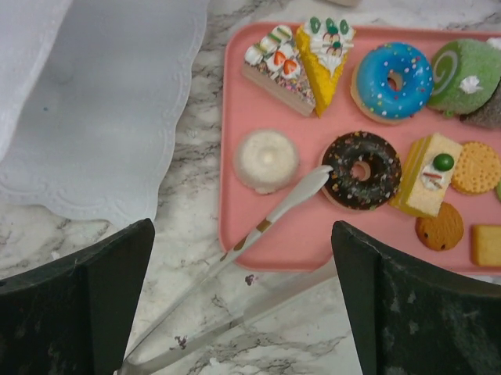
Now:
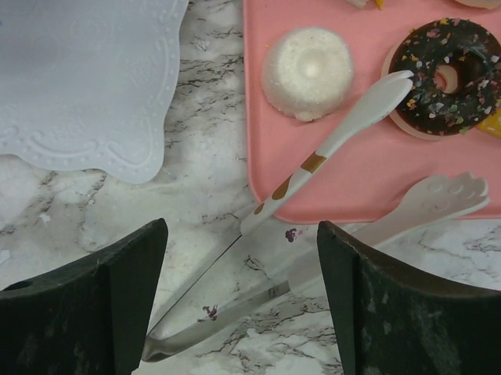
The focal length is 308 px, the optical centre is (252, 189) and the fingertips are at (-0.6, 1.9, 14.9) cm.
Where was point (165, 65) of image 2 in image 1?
[164, 147]
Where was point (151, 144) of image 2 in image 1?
[147, 202]
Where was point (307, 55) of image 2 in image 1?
[264, 149]
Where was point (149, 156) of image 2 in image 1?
[145, 212]
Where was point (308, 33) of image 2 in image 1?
[264, 135]
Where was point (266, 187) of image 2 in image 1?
[231, 241]
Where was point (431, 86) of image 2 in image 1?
[348, 176]
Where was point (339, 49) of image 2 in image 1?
[286, 147]
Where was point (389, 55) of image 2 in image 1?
[324, 150]
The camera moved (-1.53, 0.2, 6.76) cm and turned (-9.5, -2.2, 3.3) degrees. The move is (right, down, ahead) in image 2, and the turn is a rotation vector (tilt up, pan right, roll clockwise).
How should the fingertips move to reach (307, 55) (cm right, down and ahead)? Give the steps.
Match in image 1: (264, 149)
Lens distortion: small
With the camera's turn undone = (264, 149) rotated by (9.5, 2.2, -3.3) degrees = (273, 94)
Parallax in y = 94 − 55 = 39 px
Pixels from centre = 94 − 189 = -95 px
Depth = (focal length × move down − pixels from centre × move ahead) / parallax = (308 × 0.2 − (-95) × 6.76) / 39 = (61.6 − (-642.2)) / 39 = 703.8 / 39 = 18.0 cm
Right of the camera = (x − centre x) × depth / focal length = (307 − 252) × 18.0 / 308 = 3.2 cm
Down from the camera = (y − centre y) × depth / focal length = (55 − 189) × 18.0 / 308 = -7.8 cm
From the fingertips = (right, down, depth) − fingertips = (3.2, -7.8, 18.0) − (-0.6, 1.9, 14.9) = (3.8, -9.7, 3.1) cm
Would the fingertips close on that exact spot? no
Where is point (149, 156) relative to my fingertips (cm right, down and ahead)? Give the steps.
Match in image 1: (145, 212)
Lens distortion: small, but the point shifts too little to triangulate reliably
Depth by eye ≈ 18.8 cm
Right of the camera = (x − centre x) × depth / focal length = (149 − 252) × 18.8 / 308 = -6.3 cm
Down from the camera = (y − centre y) × depth / focal length = (156 − 189) × 18.8 / 308 = -2.0 cm
From the fingertips = (right, down, depth) − fingertips = (-6.3, -2.0, 18.8) − (-0.6, 1.9, 14.9) = (-5.7, -3.9, 3.9) cm
Would the fingertips close on that exact spot? no
